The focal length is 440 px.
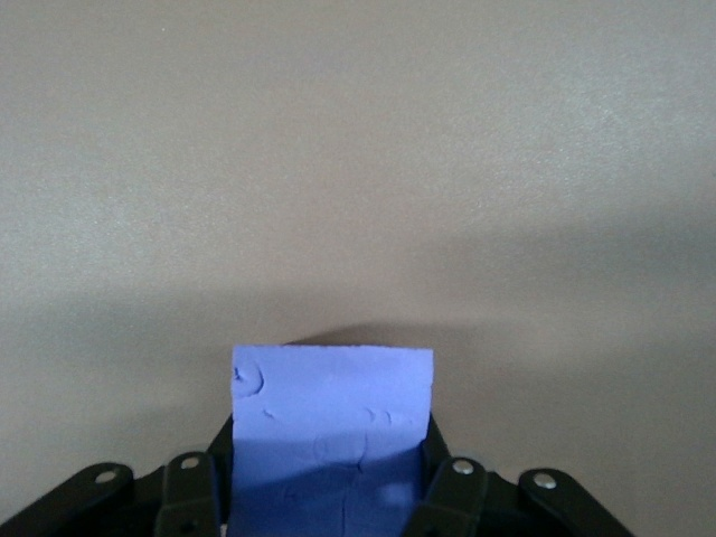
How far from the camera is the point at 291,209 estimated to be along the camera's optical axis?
17.6 centimetres

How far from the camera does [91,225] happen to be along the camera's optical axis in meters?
0.18

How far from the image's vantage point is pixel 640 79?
0.548 feet

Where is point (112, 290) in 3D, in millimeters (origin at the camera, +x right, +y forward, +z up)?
(-104, 180, -7)

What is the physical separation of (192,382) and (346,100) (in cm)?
13.2

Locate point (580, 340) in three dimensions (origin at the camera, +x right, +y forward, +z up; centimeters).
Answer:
(8.9, 17.6, -2.8)

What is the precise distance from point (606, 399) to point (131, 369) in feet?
0.66

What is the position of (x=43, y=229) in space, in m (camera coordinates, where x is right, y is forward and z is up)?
(-0.133, 0.179, 0.018)

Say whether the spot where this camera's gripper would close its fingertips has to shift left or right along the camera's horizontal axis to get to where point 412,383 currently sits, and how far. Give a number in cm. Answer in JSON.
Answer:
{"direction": "right", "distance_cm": 2.6}

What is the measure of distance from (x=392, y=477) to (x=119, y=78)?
0.18 meters

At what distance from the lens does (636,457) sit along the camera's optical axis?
17.9cm

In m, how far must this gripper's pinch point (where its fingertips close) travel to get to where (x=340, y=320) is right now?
0.04

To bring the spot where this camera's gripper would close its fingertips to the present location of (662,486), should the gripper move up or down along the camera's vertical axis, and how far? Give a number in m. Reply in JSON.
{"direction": "down", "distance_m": 0.027}

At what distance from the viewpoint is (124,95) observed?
0.17 m

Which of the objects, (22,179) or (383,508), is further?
(22,179)

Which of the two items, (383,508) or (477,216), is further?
(477,216)

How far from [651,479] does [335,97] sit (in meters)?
0.20

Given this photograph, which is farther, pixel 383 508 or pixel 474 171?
pixel 474 171

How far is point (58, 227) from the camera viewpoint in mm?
179

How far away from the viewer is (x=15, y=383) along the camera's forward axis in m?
0.18

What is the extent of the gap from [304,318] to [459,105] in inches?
4.14

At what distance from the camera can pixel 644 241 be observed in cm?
17.2

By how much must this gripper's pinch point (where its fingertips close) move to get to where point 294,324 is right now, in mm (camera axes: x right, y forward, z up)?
(-17, 15, 41)

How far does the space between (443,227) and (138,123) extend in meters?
0.13

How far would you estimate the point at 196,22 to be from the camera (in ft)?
0.56
